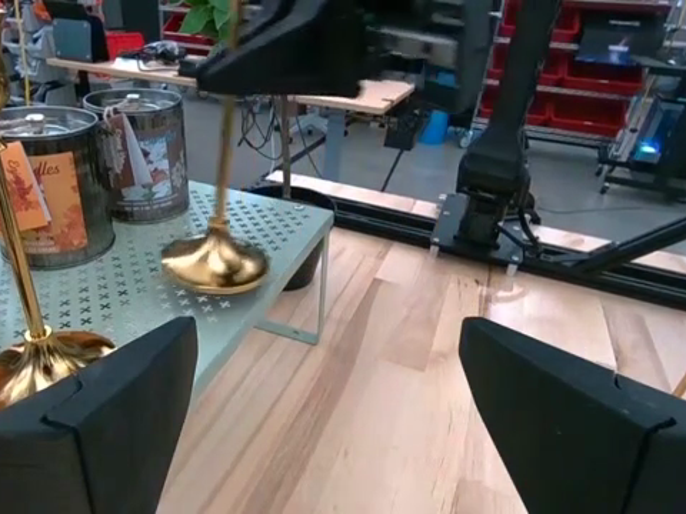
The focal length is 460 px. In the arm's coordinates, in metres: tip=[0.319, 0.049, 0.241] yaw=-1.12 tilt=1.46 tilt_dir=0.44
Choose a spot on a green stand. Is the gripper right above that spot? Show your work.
Green stand: pixel (159, 291)
Spot straight below the gripper: below the image
Offset right in the image ~ -0.086 m
Offset up in the image ~ 0.164 m
Image right, in the arm's axes = (cos(yaw), sin(yaw)) = (cos(-1.12), sin(-1.12)) = (0.436, -0.900)
Image up, in the arm's axes = (-sin(yaw), cos(yaw)) = (0.900, 0.436)
Move = offset right * image right + offset up * image up = -0.086 * (0.436, -0.900) + 0.164 * (0.900, 0.436) = (0.110, 0.149) m
Goal = tip + move = (0.319, 0.049) + (0.110, 0.149) = (0.429, 0.198) m
Length of the move = sqrt(0.110**2 + 0.149**2) = 0.185 m
Lined up (within 0.02 m)? 0.185 >= 0.02, so no
